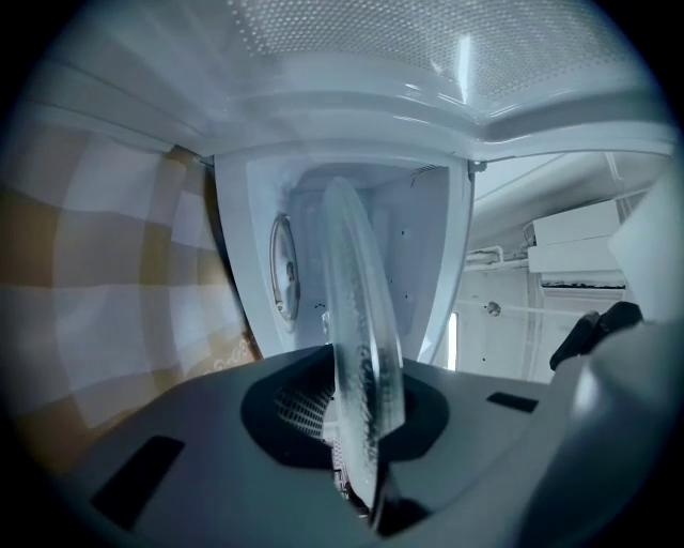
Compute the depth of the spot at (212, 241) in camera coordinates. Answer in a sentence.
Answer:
The spot at (212, 241) lies at roughly 10.6cm from the camera.
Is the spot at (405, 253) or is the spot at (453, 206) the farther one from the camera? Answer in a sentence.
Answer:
Of the two, the spot at (405, 253) and the spot at (453, 206), the farther is the spot at (405, 253).
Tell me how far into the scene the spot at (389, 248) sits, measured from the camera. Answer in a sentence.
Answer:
The spot at (389, 248) appears at a camera distance of 30.3cm.
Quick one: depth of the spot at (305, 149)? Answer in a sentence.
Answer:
The depth of the spot at (305, 149) is 10.0cm.
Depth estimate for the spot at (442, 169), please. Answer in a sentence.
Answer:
The camera is separated from the spot at (442, 169) by 12.2cm.
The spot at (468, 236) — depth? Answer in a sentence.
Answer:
The spot at (468, 236) sits 14.2cm from the camera.
